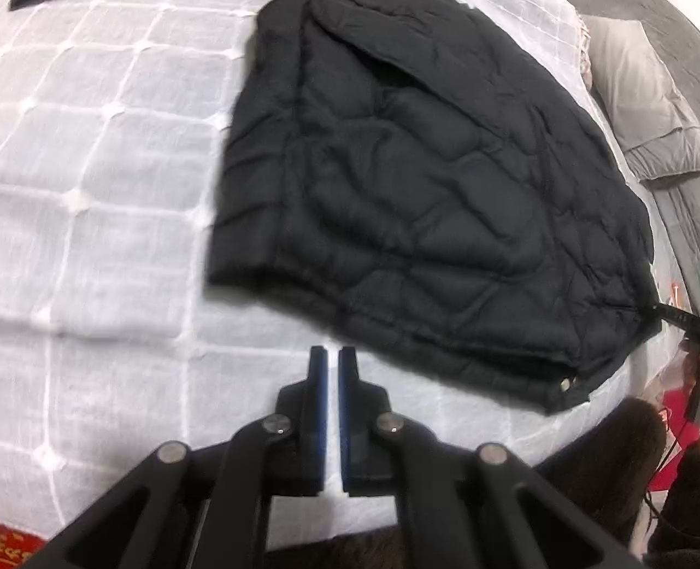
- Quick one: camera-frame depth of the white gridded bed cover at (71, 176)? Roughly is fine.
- Roughly 13 cm
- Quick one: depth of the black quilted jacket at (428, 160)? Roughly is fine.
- Roughly 22 cm
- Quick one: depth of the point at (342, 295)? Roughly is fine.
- Roughly 18 cm
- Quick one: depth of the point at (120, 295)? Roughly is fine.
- Roughly 14 cm
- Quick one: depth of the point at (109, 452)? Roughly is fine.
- Roughly 11 cm
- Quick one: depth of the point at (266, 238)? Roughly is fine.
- Roughly 17 cm
